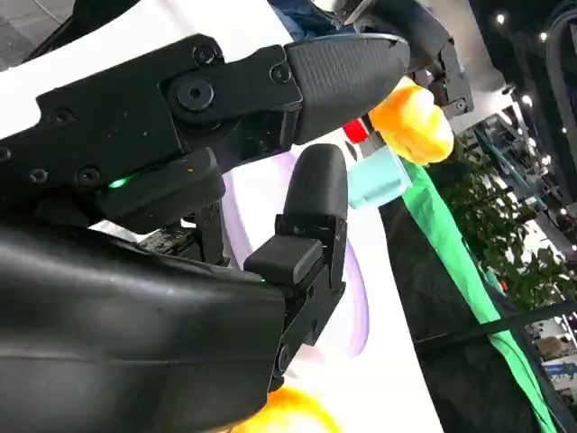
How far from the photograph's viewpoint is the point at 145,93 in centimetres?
6.9

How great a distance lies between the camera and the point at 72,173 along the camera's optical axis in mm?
64

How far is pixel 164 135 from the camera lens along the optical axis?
6.8cm

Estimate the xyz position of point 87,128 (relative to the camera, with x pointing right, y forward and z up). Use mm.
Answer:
(-38, 65, 17)

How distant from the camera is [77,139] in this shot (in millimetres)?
65

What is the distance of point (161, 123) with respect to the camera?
0.068 metres

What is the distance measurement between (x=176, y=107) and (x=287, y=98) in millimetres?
24

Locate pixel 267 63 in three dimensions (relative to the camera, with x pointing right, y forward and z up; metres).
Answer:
(-0.005, 0.081, 0.036)

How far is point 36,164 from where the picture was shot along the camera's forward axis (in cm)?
6.2

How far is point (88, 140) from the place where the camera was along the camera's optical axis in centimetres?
6.5

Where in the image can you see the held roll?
(410, 122)

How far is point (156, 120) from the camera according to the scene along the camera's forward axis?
0.225ft

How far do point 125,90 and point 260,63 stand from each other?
0.098ft
